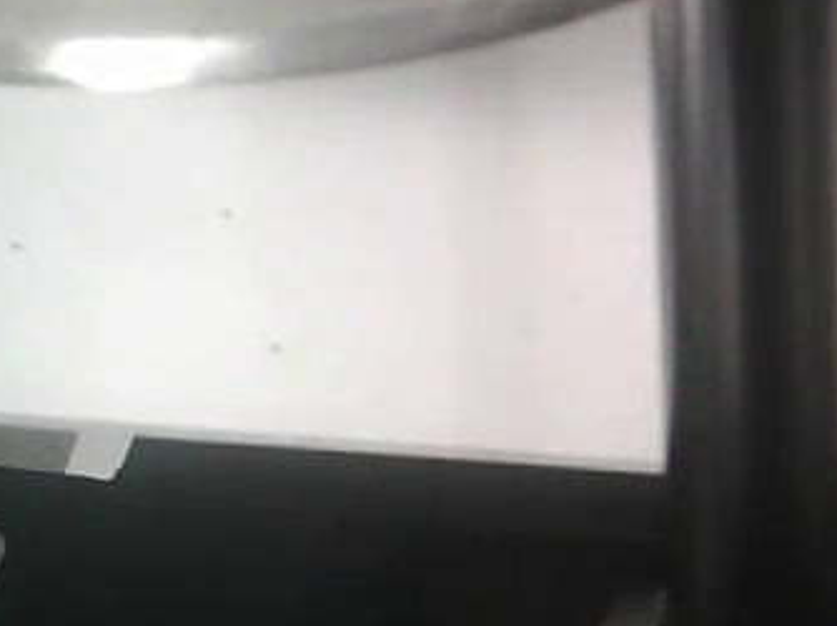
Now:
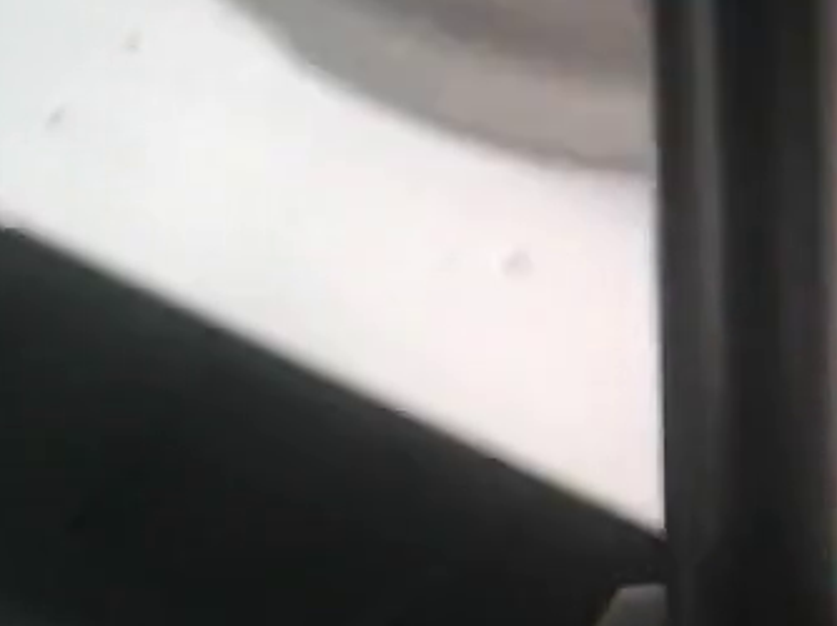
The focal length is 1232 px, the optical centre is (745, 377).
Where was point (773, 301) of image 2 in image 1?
moved
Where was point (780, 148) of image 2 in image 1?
moved
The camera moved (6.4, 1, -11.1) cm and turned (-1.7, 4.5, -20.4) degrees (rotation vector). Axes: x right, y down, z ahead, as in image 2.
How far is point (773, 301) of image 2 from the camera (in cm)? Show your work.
Same point in image 1: it moved, so can't triangulate
Depth by eye ≈ 9.9 cm
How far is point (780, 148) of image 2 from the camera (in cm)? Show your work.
Same point in image 1: it moved, so can't triangulate
Depth by eye ≈ 10.0 cm
